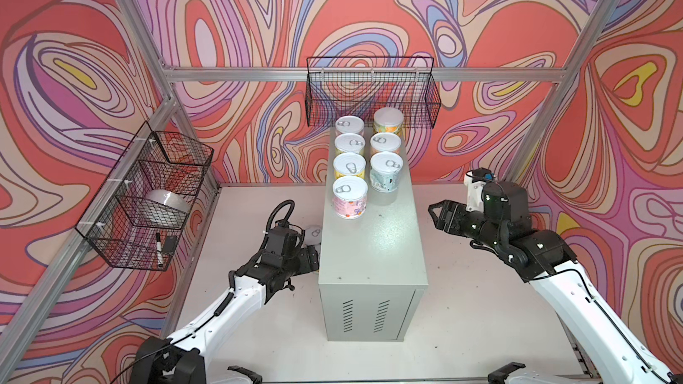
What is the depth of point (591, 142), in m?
0.846
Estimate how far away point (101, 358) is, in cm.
68.7
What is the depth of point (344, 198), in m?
0.640
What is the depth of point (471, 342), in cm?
84.9
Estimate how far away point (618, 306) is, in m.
0.762
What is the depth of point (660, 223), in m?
0.657
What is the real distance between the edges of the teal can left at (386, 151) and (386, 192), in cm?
10.2
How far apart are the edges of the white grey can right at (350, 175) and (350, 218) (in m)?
0.096
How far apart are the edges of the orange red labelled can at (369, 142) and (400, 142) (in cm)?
7.6
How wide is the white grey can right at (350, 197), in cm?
7.3
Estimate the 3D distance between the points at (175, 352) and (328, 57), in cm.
83.9
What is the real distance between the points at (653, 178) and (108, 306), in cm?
126.6
